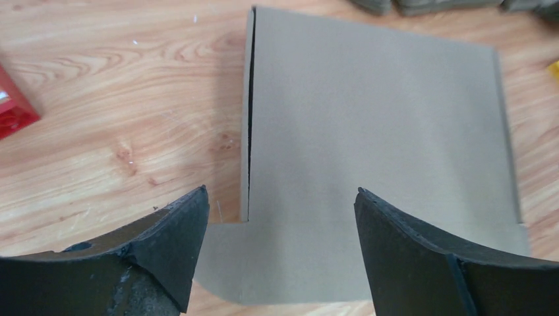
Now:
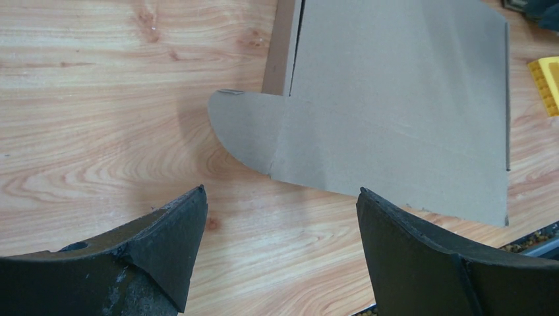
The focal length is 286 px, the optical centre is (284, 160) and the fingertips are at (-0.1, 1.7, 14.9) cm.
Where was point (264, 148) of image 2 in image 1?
[231, 277]
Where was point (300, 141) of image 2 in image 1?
[265, 262]
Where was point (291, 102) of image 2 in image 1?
[250, 226]
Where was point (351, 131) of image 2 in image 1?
[319, 237]
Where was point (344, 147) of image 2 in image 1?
[313, 256]
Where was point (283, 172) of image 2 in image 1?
[252, 297]
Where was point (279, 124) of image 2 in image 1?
[241, 252]
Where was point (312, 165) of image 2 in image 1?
[281, 283]
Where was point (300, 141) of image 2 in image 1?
[266, 262]
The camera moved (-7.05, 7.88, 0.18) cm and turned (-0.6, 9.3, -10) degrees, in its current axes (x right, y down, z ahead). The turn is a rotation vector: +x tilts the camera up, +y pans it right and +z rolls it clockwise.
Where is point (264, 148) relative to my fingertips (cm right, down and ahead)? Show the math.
Same point in image 1: (231, 277)
Lens distortion: small
Corrected for the turn = (231, 277) rotated by (0.6, -9.3, 10) degrees = (161, 264)
Parallax in y = 264 - 148 = 116 px
Pixels from centre = 264 - 160 = 104 px
Depth = (focal length * move down - pixels from centre * move ahead) / parallax = (286 * 7.88 - 104 * 0.18) / 116 = (2253.68 - 18.72) / 116 = 2234.96 / 116 = 19.3 cm
Right of the camera = (x - centre x) * depth / focal length = (264 - 284) * 19.3 / 286 = -1.3 cm
Down from the camera = (y - centre y) * depth / focal length = (148 - 160) * 19.3 / 286 = -0.8 cm
From the fingertips = (right, down, depth) - fingertips = (-1.3, -0.8, 19.3) - (-0.1, 1.7, 14.9) = (-1.2, -2.5, 4.4) cm
Between the fingers? no
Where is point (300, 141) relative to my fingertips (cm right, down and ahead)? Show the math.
Same point in image 1: (265, 262)
Lens distortion: small
Corrected for the turn = (265, 262) rotated by (0.6, -9.3, 10) degrees = (200, 253)
Parallax in y = 253 - 141 = 112 px
Pixels from centre = 253 - 160 = 93 px
Depth = (focal length * move down - pixels from centre * move ahead) / parallax = (286 * 7.88 - 93 * 0.18) / 112 = (2253.68 - 16.74) / 112 = 2236.94 / 112 = 20.0 cm
Right of the camera = (x - centre x) * depth / focal length = (300 - 284) * 20.0 / 286 = 1.1 cm
Down from the camera = (y - centre y) * depth / focal length = (141 - 160) * 20.0 / 286 = -1.3 cm
From the fingertips = (right, down, depth) - fingertips = (1.1, -1.3, 20.0) - (-0.1, 1.7, 14.9) = (1.2, -3.0, 5.1) cm
Between the fingers? no
